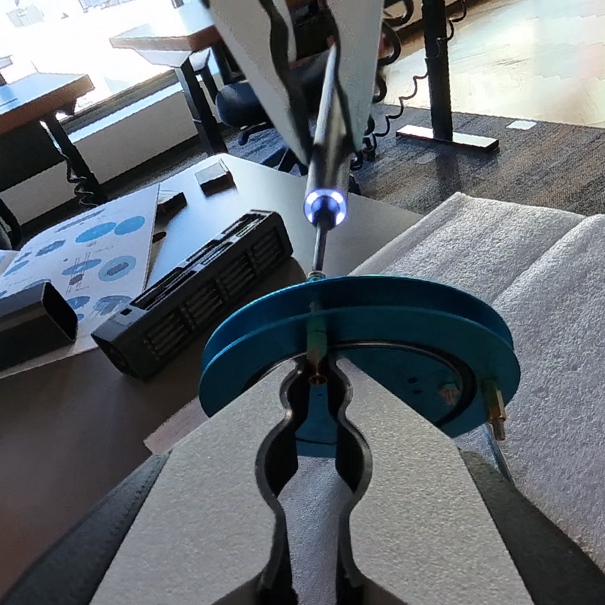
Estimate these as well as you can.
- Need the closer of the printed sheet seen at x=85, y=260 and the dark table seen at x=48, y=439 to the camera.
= dark table
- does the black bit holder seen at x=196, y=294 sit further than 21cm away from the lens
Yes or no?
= Yes
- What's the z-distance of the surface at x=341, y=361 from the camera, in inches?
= 4.9
